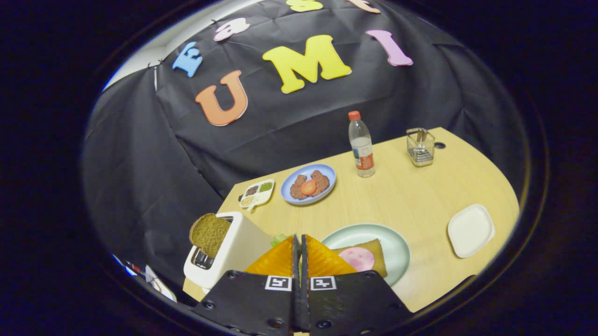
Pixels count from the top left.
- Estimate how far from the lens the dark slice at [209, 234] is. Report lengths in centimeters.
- Its depth is about 21.1 cm.
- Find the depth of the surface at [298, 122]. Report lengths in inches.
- About 28.5 in.
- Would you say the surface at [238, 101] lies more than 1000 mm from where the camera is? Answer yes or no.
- No
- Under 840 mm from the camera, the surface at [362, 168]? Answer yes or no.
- Yes
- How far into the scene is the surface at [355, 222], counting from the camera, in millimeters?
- It's roughly 344 mm from the lens.
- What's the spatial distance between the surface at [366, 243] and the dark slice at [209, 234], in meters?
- Just about 0.305 m.
